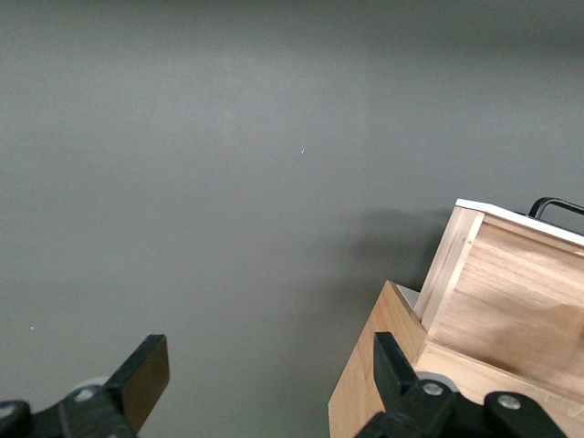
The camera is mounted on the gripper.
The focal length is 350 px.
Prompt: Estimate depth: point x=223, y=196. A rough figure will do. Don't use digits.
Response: Twenty-three inches

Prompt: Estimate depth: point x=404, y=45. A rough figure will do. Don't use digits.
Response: Twenty inches

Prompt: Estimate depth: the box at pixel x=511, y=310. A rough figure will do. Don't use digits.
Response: Eighteen inches

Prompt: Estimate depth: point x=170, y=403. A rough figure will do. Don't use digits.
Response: Twenty-six inches

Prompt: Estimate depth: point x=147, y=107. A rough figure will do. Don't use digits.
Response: Twenty-two inches

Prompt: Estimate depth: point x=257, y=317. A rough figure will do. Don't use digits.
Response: Twenty-four inches

